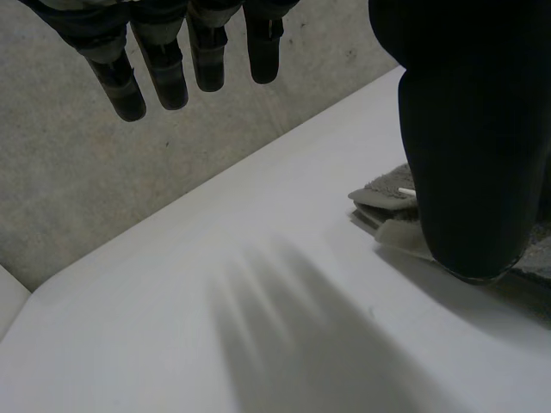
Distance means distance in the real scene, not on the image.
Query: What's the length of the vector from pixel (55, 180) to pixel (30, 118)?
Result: 10.7 cm
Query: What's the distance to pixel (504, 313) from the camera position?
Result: 16.5 cm
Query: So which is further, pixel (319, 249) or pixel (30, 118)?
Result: pixel (30, 118)
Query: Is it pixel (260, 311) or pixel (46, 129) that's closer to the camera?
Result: pixel (260, 311)
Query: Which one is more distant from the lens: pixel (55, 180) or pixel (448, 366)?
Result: pixel (55, 180)
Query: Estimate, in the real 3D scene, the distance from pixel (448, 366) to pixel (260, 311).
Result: 13.5 cm
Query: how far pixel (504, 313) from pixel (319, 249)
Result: 14.5 cm
